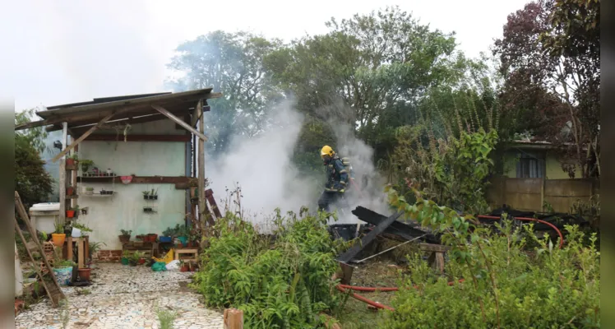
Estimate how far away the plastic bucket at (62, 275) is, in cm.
743.0
